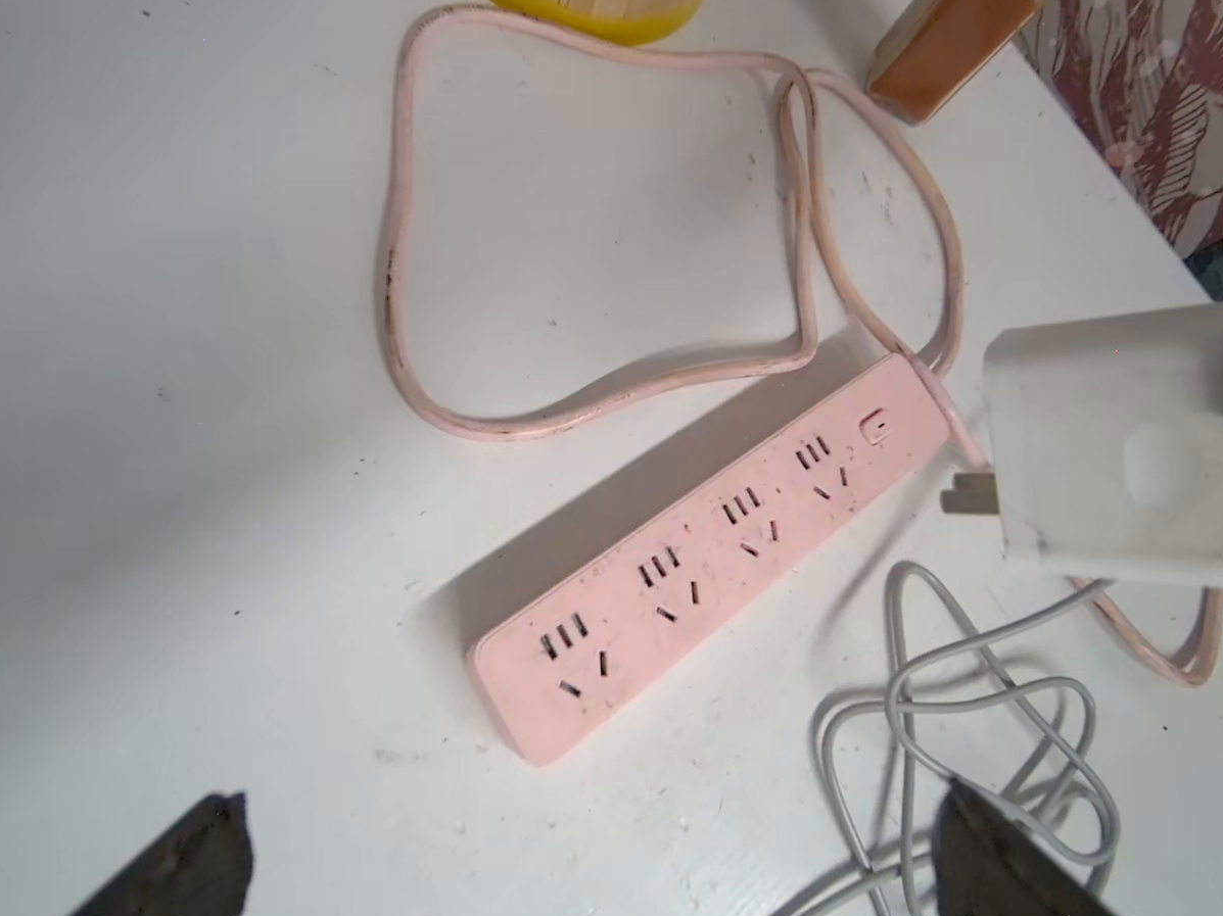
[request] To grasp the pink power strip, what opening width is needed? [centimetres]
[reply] Approximately 4.3 centimetres.
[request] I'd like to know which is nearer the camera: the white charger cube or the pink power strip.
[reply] The white charger cube is in front.
